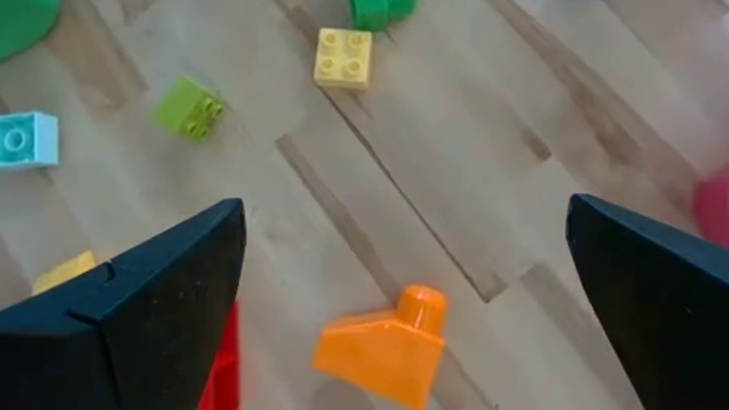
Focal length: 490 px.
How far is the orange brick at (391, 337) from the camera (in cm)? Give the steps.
Physical size ≈ 5.7 cm
Endpoints: (342, 318), (441, 356)
Apparent size = √((441 - 342)² + (356 - 318)²) = 106 px
Distance = focal length · physical size / apparent size = 490 · 5.7 / 106 = 26.3 cm
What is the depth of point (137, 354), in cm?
6.6
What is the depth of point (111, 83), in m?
0.319
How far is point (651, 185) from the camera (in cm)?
28.5
